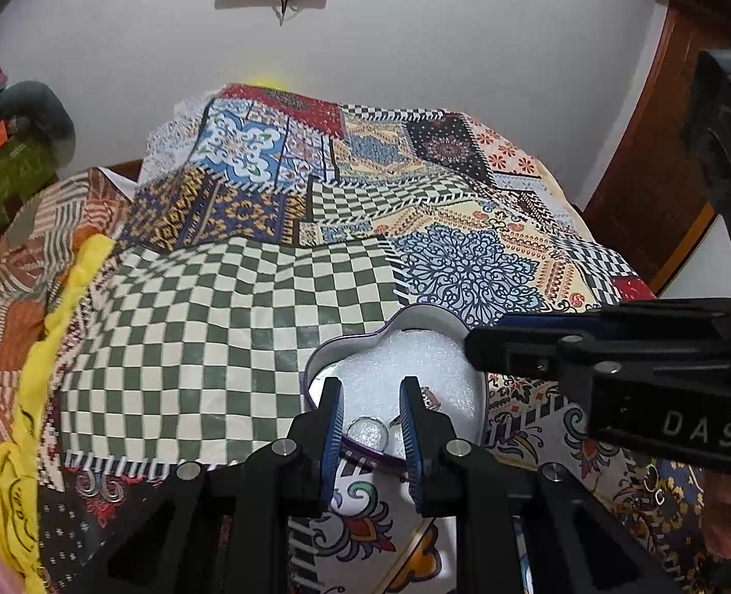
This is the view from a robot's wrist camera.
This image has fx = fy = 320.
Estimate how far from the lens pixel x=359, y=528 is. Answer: Approximately 0.129 m.
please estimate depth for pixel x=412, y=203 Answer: Looks like 0.331 m.
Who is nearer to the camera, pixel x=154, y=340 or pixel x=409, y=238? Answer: Pixel x=154, y=340 is closer.
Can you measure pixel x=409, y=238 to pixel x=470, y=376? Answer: Best guess: 0.141 m.
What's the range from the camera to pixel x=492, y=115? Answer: The depth is 1.302 m.
